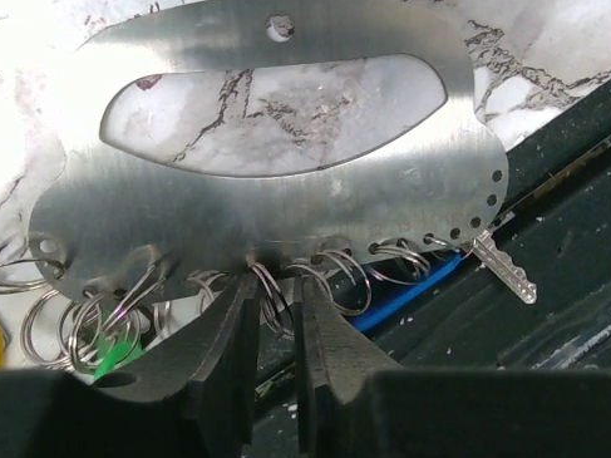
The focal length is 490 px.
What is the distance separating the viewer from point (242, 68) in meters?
0.138

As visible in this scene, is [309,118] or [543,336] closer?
[309,118]

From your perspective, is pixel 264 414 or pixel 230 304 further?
pixel 264 414

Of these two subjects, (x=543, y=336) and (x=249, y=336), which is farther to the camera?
(x=543, y=336)

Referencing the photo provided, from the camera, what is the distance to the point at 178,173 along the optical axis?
5.55 inches

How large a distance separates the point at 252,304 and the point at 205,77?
6.4cm

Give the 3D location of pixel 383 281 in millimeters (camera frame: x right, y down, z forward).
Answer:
(27, 18, 174)

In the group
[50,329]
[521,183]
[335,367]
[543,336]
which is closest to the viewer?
[335,367]

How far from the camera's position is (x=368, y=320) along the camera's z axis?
0.568 feet

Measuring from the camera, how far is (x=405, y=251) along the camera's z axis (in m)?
0.167

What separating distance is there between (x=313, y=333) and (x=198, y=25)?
0.088 metres

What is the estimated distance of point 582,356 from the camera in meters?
0.203

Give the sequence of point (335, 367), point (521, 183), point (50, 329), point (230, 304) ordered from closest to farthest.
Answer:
point (335, 367) → point (230, 304) → point (50, 329) → point (521, 183)

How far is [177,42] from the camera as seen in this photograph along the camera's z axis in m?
0.131

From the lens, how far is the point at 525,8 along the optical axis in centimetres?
15.4

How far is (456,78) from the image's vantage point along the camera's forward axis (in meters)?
0.155

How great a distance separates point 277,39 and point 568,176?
0.391 ft

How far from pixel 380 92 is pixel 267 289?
70mm

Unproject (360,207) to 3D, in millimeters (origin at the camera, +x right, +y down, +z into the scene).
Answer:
(18, -7, 158)

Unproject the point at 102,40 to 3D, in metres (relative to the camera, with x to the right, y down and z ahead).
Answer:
(-0.053, -0.049, 0.127)

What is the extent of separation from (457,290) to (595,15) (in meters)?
0.103

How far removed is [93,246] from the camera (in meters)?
0.140

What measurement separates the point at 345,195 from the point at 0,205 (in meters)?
0.099
